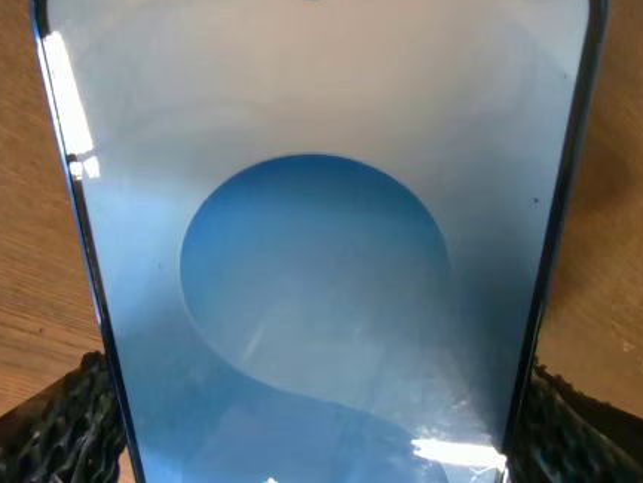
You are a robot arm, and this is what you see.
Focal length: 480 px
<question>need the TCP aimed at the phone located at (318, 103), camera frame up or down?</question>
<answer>up</answer>
